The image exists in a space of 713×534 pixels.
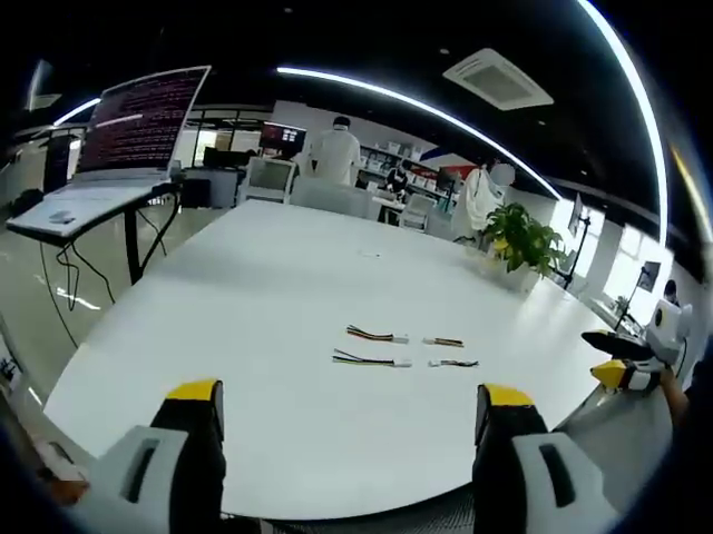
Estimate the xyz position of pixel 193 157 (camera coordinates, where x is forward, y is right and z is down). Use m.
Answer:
(3.990, -3.738, -2.758)

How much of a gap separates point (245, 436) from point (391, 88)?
188.40 inches

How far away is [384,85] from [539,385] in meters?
4.693

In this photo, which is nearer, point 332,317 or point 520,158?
point 332,317

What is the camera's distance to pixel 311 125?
469.3 cm

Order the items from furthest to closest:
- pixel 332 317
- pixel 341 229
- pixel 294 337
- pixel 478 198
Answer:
pixel 478 198 → pixel 341 229 → pixel 332 317 → pixel 294 337

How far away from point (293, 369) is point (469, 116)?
5.042 metres

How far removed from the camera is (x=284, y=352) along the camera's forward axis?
10.05 inches

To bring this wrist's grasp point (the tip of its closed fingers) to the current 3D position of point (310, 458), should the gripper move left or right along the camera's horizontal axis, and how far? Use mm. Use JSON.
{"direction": "left", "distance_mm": 33}

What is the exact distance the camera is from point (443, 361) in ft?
1.016

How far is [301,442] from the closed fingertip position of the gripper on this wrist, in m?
0.106

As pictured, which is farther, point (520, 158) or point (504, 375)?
point (520, 158)

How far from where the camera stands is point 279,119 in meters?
4.394

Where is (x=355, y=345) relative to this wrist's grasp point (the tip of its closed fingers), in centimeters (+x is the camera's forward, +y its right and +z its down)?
(17.7, 0.4, 4.1)

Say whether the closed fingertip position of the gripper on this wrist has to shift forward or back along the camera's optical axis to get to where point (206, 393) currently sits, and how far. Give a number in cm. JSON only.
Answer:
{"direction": "back", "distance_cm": 4.2}

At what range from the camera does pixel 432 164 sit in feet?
18.772

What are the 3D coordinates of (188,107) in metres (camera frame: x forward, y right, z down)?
(0.266, -0.307, -0.314)

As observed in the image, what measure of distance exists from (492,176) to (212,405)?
2004 mm

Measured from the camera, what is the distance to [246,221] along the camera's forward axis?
0.685 m

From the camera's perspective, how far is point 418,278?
0.599m

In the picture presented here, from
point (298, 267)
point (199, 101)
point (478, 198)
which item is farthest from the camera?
point (199, 101)

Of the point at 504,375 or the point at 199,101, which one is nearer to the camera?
the point at 504,375

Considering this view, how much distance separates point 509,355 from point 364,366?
0.295 metres

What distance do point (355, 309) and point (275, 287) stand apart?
5.50 inches

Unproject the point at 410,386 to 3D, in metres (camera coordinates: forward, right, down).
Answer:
(0.253, 0.066, 0.131)

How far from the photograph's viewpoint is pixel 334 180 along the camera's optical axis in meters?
2.601

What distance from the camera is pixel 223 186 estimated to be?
3.397 meters
